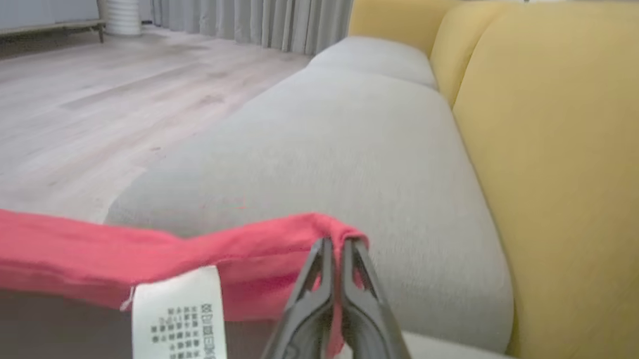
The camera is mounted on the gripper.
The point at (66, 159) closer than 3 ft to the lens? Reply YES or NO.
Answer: NO
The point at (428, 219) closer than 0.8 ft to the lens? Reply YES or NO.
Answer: NO
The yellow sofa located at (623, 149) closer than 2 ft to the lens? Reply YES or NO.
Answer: YES
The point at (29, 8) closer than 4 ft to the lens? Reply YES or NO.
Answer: NO
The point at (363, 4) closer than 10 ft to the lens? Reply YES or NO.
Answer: YES
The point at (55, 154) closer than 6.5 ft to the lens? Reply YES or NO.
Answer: YES
